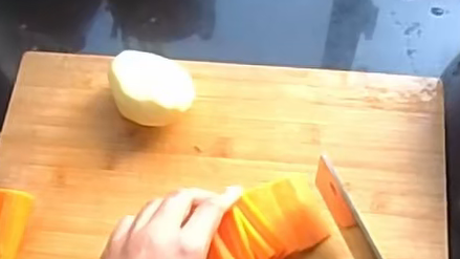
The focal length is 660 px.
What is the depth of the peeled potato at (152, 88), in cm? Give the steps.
Edge pixels: (110, 88), (195, 88)
Real size ≈ 7.1 cm
Size in the image = 195 − 110 = 85 px
Depth = focal length × real size / size in the image = 660 × 7.1 / 85 = 55.1 cm
